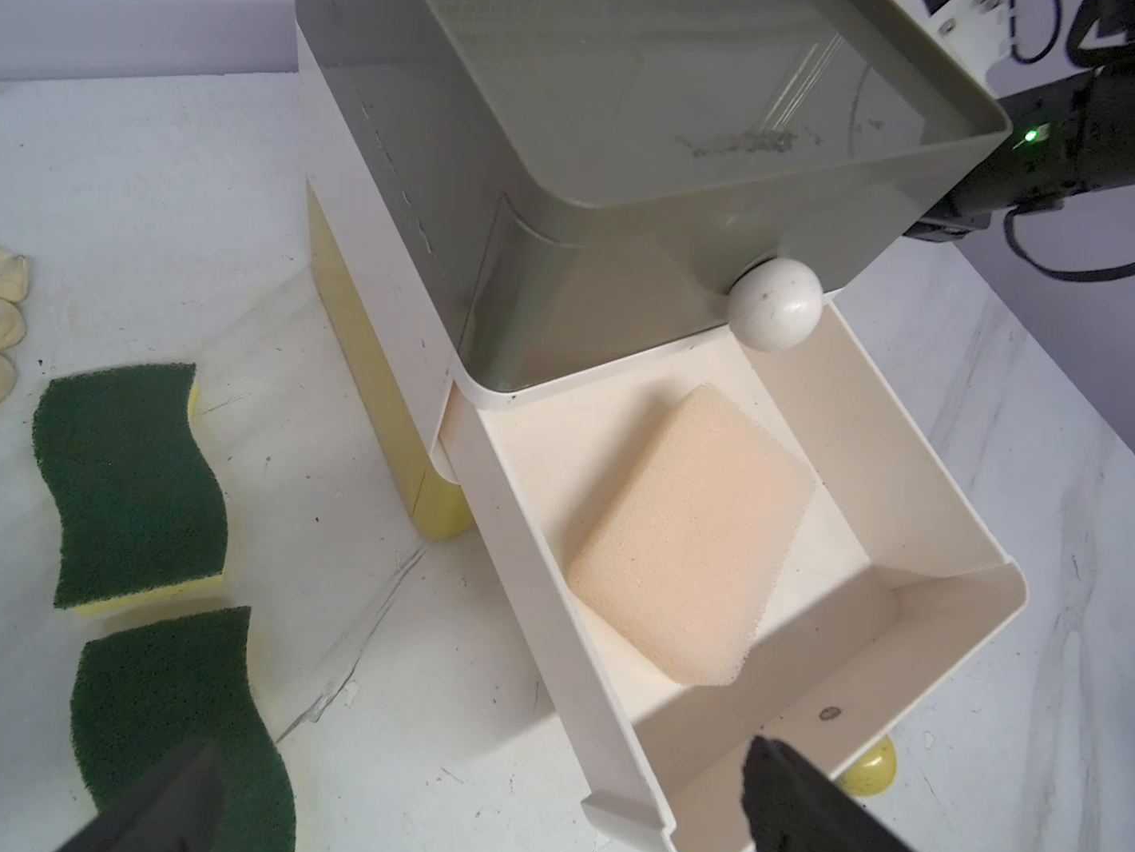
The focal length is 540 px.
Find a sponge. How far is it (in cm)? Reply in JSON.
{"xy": [675, 567], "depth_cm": 22.3}
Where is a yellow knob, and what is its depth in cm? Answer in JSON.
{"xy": [872, 770], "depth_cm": 20.3}
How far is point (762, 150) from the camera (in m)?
0.159
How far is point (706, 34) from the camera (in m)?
0.181
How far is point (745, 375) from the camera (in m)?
0.305
